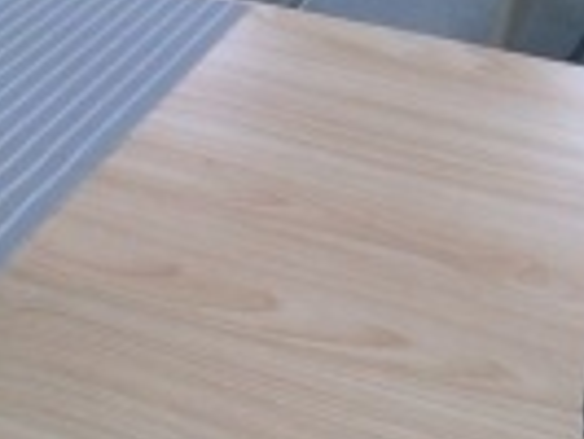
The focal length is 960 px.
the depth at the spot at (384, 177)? 443 millimeters.
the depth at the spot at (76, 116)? 463 millimeters.
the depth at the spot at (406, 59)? 536 millimeters.
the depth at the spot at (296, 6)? 2115 millimeters.
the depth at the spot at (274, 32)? 551 millimeters.
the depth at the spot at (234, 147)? 453 millimeters.
